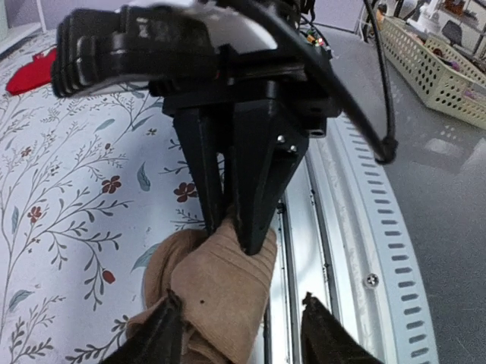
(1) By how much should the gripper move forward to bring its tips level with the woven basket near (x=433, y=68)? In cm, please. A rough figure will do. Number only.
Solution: 30
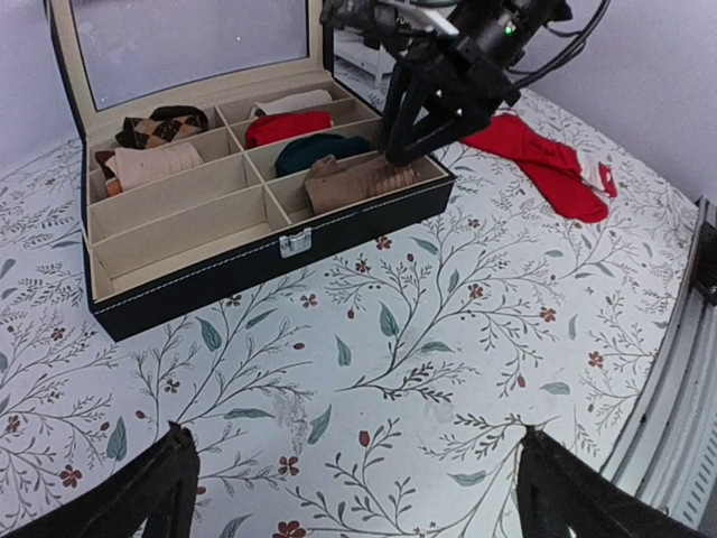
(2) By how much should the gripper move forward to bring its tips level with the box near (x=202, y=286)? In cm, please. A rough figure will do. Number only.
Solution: 18
